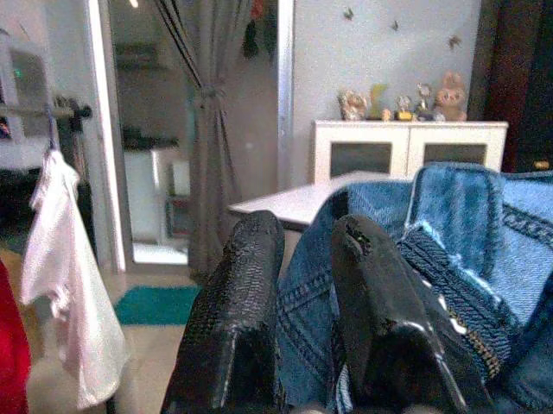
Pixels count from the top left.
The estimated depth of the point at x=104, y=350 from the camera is 0.698 m.
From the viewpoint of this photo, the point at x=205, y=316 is 0.060 m away.
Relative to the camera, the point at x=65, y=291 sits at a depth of 0.664 m.
